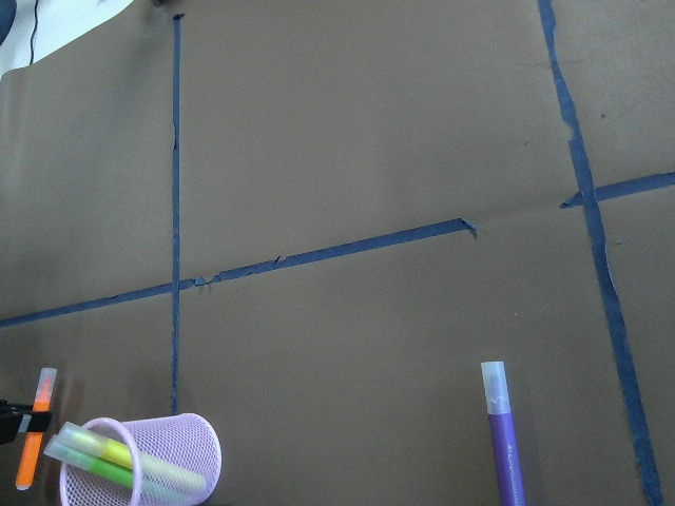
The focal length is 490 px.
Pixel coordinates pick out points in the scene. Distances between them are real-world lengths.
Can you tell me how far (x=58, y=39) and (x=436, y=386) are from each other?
0.970 m

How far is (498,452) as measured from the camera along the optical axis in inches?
12.96

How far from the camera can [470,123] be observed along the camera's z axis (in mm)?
400

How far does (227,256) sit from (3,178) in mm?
466

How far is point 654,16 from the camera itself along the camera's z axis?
0.351 meters

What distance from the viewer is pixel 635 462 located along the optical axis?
0.992ft

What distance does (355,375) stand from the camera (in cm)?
40.1

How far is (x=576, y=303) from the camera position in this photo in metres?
0.337

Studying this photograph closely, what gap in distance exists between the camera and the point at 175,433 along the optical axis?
1.389 ft

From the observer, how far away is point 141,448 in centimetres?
38.7

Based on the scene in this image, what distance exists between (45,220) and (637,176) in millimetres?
675

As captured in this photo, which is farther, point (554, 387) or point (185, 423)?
point (185, 423)

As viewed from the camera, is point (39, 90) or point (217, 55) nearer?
point (217, 55)

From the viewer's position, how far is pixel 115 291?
55.8cm

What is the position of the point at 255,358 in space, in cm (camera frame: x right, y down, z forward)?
(-7.7, 9.9, 45.0)

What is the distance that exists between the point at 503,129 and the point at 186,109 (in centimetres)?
36.2

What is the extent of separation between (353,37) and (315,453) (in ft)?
1.258

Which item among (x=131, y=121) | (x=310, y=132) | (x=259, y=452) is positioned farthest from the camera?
(x=131, y=121)

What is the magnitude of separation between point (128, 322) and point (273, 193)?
22.3cm

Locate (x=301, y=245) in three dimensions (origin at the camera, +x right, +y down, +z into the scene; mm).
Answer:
(-35, -6, 453)

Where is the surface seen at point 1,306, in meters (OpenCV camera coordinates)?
(-0.457, 0.075, 0.659)

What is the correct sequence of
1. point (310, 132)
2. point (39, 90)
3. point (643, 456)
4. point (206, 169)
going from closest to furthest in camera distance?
point (643, 456), point (310, 132), point (206, 169), point (39, 90)

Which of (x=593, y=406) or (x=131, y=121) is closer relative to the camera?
(x=593, y=406)
